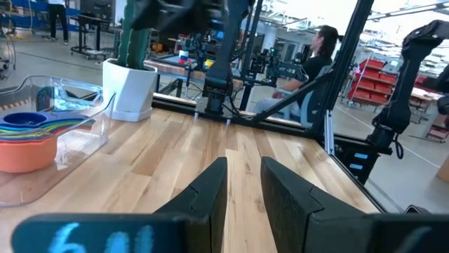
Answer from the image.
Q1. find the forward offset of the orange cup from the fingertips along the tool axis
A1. 7.7 inches

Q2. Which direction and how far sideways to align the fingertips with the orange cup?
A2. 12.0 inches left

